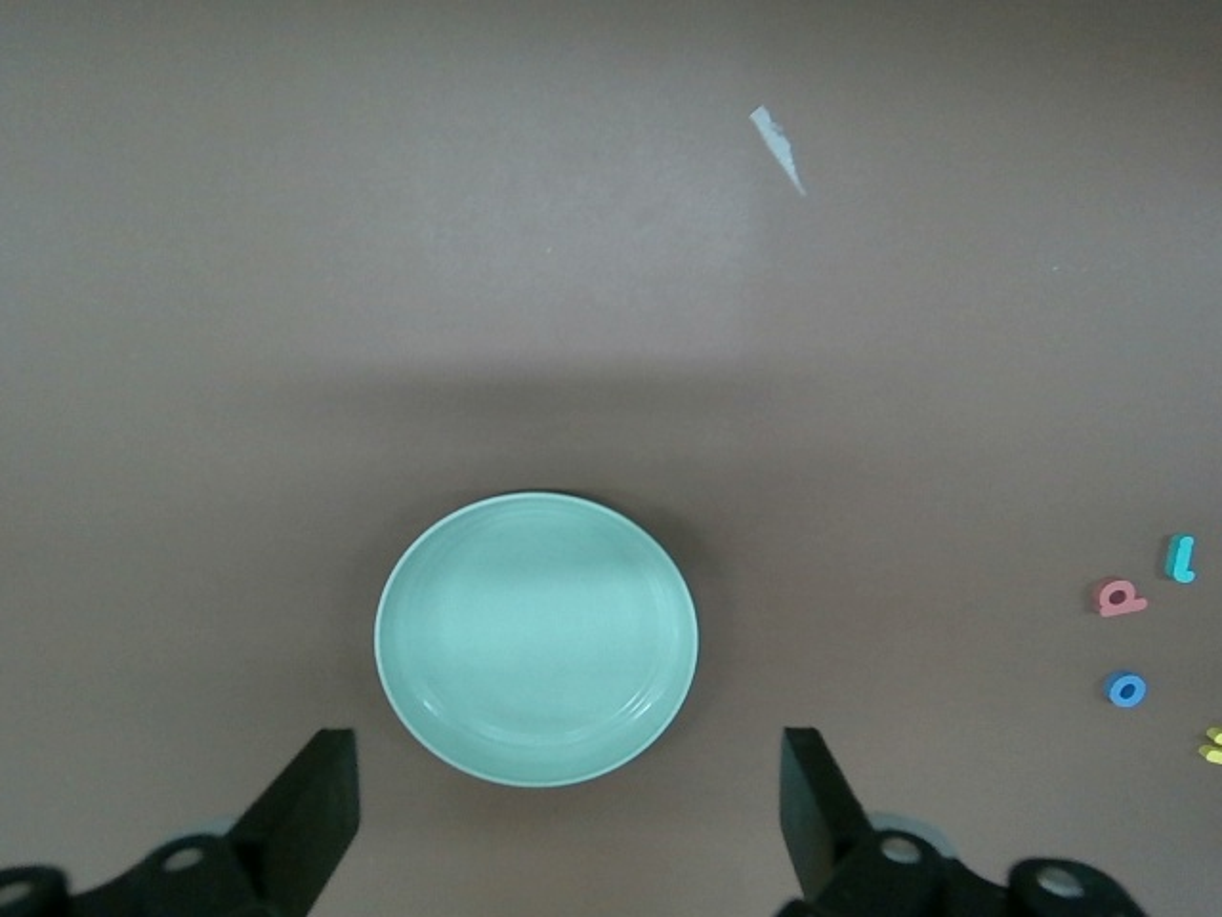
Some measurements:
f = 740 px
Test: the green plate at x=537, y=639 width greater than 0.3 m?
no
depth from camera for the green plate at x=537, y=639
47.5 cm
